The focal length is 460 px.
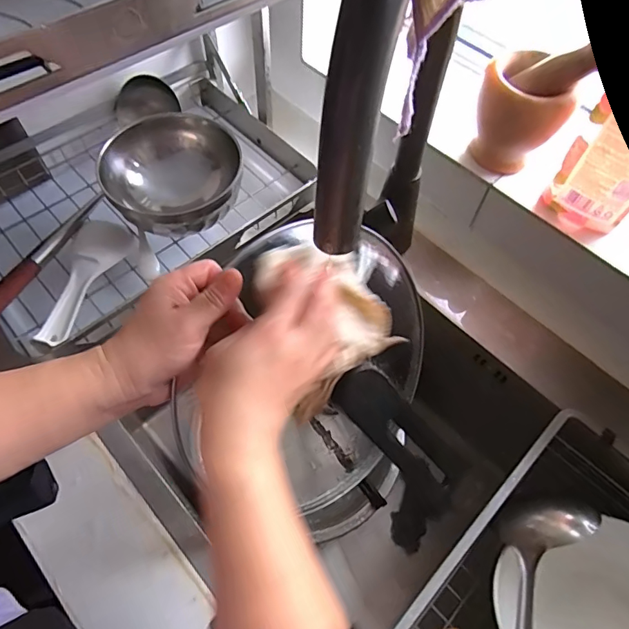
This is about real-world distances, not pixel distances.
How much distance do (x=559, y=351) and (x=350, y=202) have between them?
1.355 feet

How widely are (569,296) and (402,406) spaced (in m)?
0.317

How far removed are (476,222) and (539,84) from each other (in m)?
0.181

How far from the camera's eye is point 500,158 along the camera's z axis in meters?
0.549

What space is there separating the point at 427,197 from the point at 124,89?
0.416m

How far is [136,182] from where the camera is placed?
0.519 metres

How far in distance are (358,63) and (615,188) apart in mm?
400

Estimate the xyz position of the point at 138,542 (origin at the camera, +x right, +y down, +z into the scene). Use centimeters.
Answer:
(-16.1, 20.9, 42.5)

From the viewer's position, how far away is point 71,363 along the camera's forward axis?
29.9 cm

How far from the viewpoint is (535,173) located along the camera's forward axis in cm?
56.1

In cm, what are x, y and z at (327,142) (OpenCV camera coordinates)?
(0.6, -8.6, 23.2)

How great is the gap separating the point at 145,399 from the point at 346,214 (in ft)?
0.604

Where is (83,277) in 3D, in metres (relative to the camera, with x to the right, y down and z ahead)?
(-0.247, -0.040, 0.494)

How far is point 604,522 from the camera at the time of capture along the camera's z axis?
1.568 ft

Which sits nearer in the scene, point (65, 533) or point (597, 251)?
point (65, 533)

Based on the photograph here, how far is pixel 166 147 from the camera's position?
53.1 cm

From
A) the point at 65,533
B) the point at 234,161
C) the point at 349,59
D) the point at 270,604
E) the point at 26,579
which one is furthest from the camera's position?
the point at 234,161

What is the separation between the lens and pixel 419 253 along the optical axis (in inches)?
23.84

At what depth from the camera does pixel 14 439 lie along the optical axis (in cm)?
28.2

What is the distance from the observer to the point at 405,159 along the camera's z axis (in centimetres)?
47.7

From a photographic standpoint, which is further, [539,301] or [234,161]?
[539,301]

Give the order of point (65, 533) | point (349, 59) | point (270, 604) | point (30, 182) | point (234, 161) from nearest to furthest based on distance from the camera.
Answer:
1. point (349, 59)
2. point (270, 604)
3. point (65, 533)
4. point (234, 161)
5. point (30, 182)

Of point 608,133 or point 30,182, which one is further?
point 30,182
